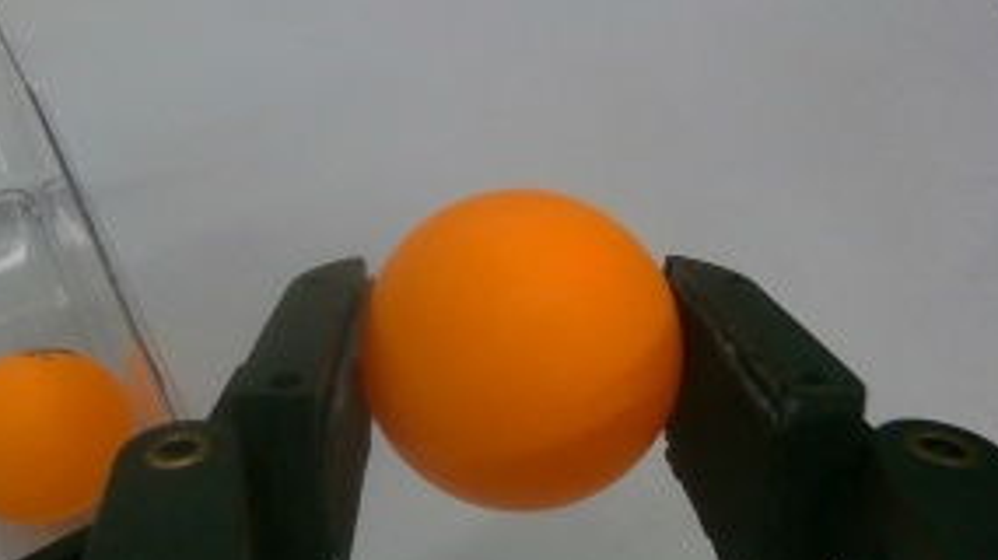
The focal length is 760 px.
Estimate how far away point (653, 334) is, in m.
0.08
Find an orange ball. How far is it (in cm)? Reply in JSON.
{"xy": [520, 365], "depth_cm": 7.8}
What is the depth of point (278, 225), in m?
0.26
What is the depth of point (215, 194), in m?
0.26
